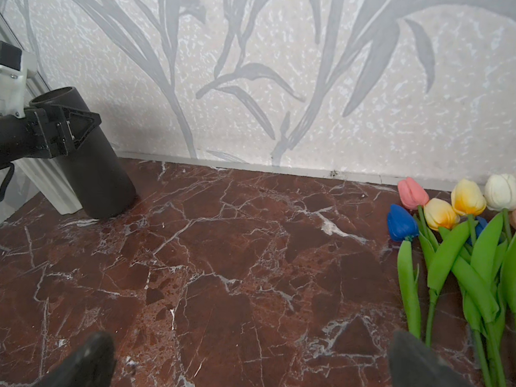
**Which side of the jaws is the yellow tulip at (467, 198) on in the picture, left or right?
[A] left
[B] right**
B

**is the pink tulip at (414, 198) within 80 centimeters of the gripper fingertips, measured straight-line?
[A] Yes
[B] No**
A

**Which 3D move takes the yellow tulip at (467, 198) to the blue tulip at (403, 229), stated as camera left/right, up/down and forward/back distances?
[A] left 7 centimeters, up 4 centimeters and forward 2 centimeters
[B] right 7 centimeters, up 4 centimeters and forward 2 centimeters
[C] left 7 centimeters, down 4 centimeters and forward 2 centimeters
[D] right 7 centimeters, down 4 centimeters and forward 2 centimeters**
C

